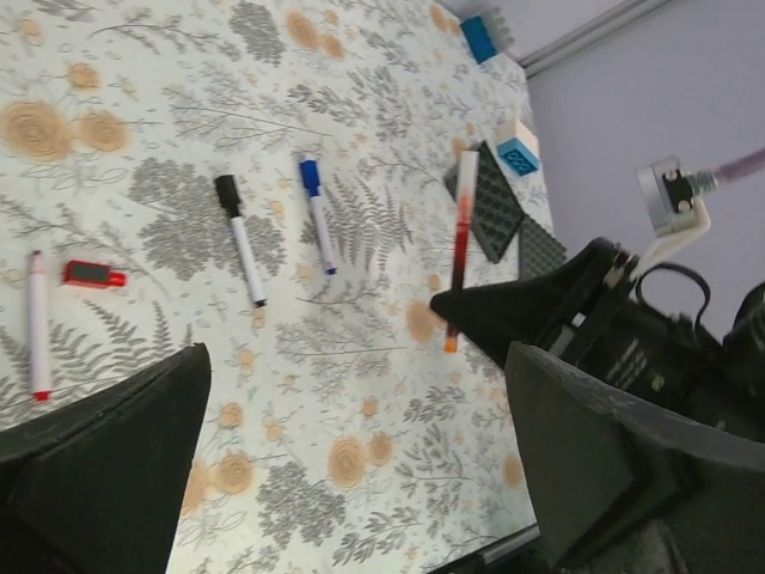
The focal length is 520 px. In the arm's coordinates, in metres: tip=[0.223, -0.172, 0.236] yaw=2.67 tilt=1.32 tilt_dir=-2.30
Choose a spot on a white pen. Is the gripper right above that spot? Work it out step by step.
White pen: pixel (38, 275)
Going straight down, the gripper lands at: (93, 415)
Gap right in the image ≈ -0.045 m
Gap up in the image ≈ 0.073 m
Image right, in the arm's axes = (cos(yaw), sin(yaw)) = (cos(2.67), sin(2.67)) = (-0.891, 0.454)
Image up, in the arm's axes = (-sin(yaw), cos(yaw)) = (-0.454, -0.891)
Move = gap right × image right + gap up × image up = -0.045 × (-0.891, 0.454) + 0.073 × (-0.454, -0.891) = (0.007, -0.085) m
Goal = tip + move = (0.223, -0.172) + (0.007, -0.085) = (0.230, -0.257) m
Distance to move = √(0.007² + (-0.085)²) = 0.085 m
Lined up (within 0.02 m)? 0.085 ≥ 0.02, so no
